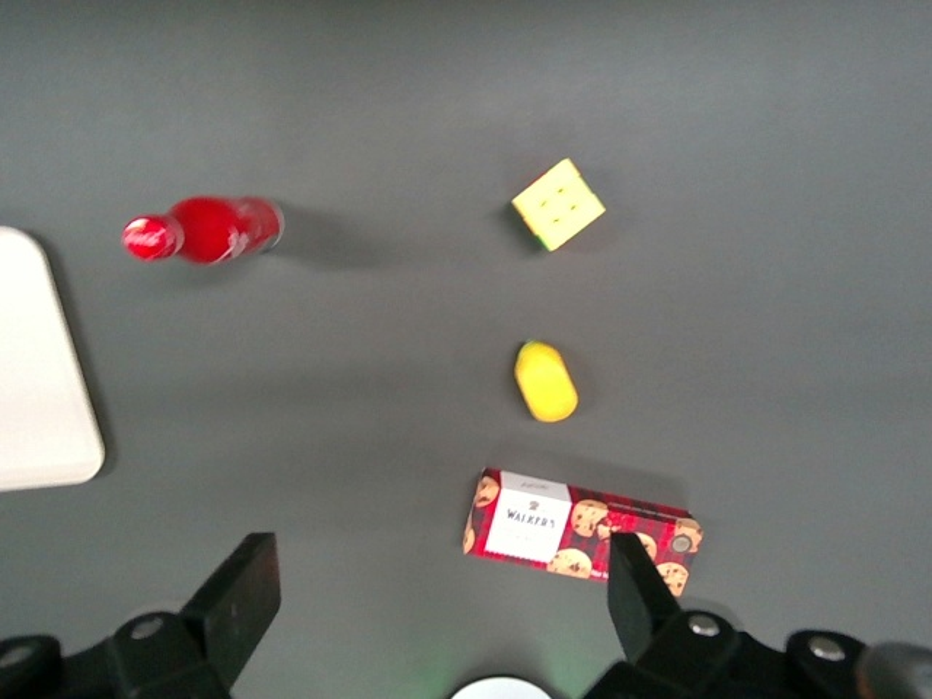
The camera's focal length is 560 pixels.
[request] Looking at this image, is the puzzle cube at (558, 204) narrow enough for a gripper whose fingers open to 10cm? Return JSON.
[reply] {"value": true}
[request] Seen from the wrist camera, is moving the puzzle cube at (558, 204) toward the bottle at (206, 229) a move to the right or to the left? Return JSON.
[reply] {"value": "left"}
